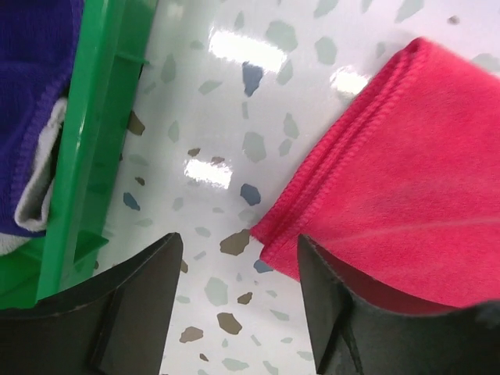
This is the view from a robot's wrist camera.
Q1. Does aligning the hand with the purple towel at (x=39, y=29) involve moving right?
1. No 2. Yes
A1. 1

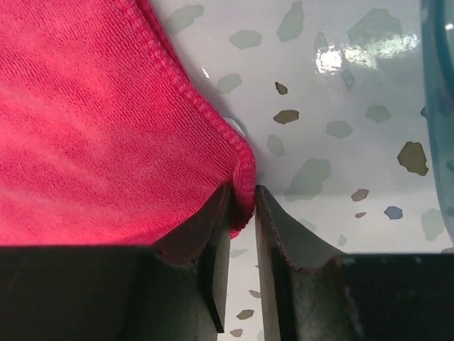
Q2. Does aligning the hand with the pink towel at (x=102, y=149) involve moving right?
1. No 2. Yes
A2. 1

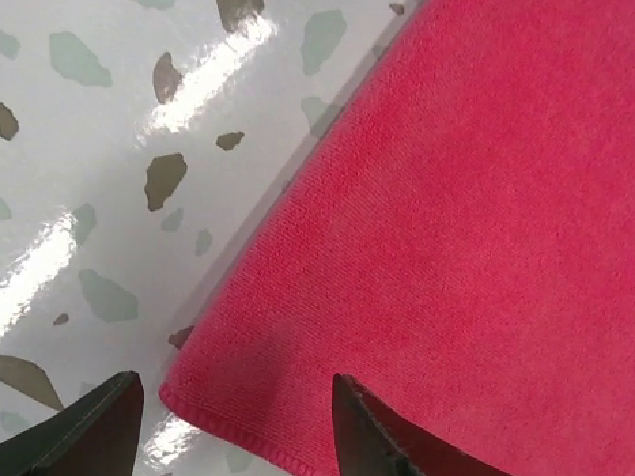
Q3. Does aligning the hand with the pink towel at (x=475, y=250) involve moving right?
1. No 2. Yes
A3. 2

